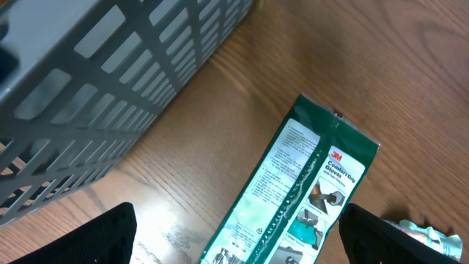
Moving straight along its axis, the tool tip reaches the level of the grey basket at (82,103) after 5.1 cm.
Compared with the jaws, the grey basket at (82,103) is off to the left.
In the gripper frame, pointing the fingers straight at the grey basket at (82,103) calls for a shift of 8.3 cm left and 3.0 cm up.
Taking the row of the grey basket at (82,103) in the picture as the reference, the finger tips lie below it.
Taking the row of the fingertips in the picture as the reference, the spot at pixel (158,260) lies below it.
